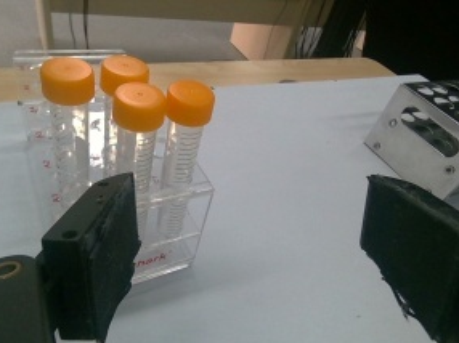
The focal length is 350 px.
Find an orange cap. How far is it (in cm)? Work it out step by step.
Pixel: (66, 74)
Endpoints: (40, 81), (93, 81)
Size in pixels = 93 - 40 = 53 px
Real size ~ 2.0 cm
Depth = focal length * real size / size in pixels = 350 * 2.0 / 53 = 13.2 cm
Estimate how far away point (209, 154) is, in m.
0.315
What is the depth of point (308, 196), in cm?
30.4
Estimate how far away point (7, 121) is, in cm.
29.3
